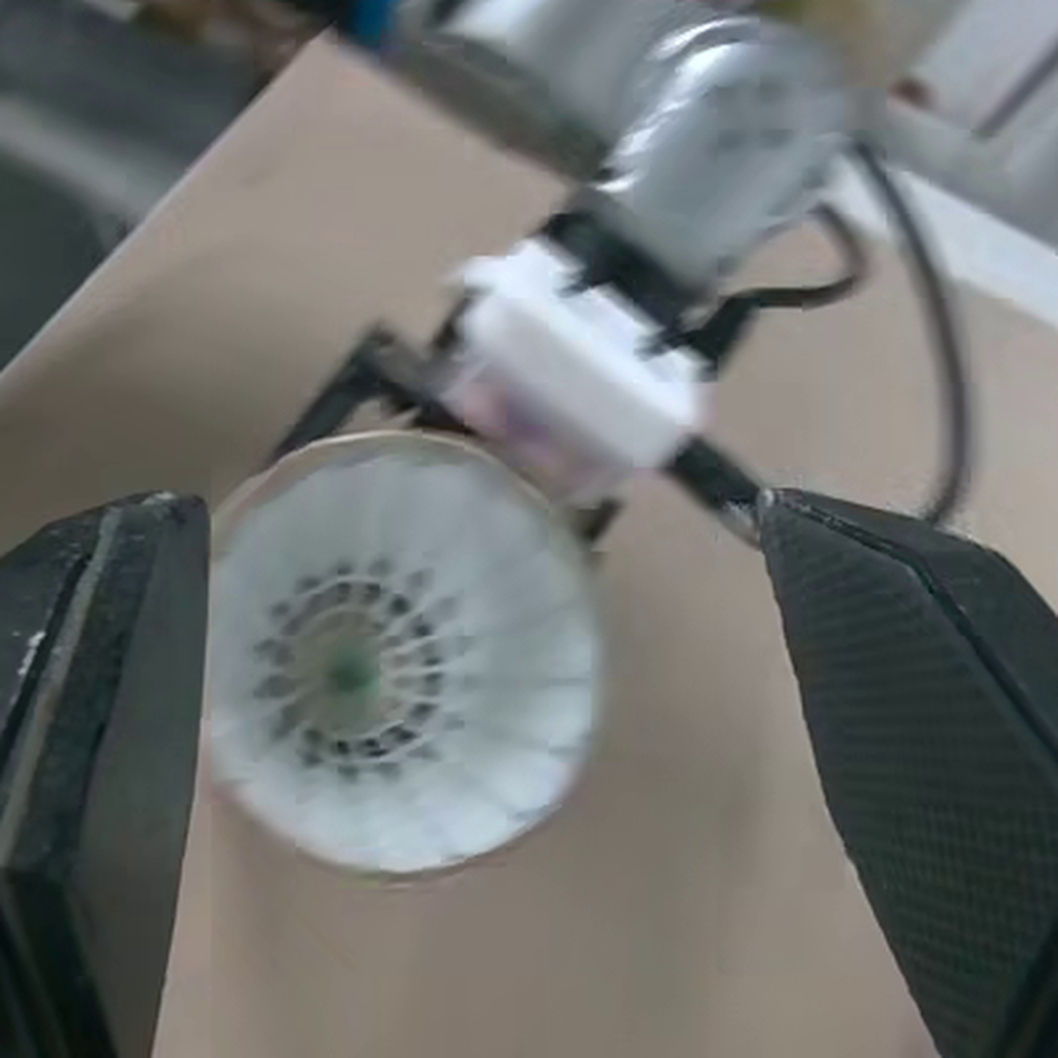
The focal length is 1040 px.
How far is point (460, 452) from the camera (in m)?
0.173
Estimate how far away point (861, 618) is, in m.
0.082
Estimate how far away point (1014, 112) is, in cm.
111.7
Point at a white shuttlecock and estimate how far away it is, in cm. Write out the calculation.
Pixel: (407, 637)
Edge pixels: (406, 434), (406, 874)
Apparent span = 874 - 434 = 440 px
Physical span ≈ 7.3 cm
Depth = focal length × physical span / apparent span = 1040 × 7.3 / 440 = 17.3 cm
